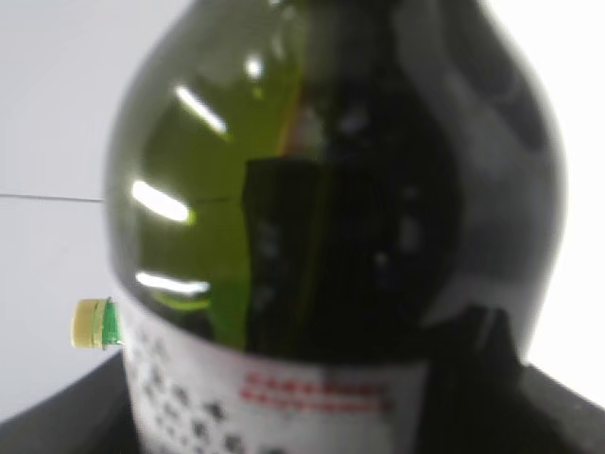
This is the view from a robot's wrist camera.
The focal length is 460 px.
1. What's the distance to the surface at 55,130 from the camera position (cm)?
41.4
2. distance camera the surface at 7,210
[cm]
42.2
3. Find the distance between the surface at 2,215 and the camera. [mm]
421
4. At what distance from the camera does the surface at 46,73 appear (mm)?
398
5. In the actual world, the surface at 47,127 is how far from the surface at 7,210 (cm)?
8.5
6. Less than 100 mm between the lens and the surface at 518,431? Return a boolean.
true
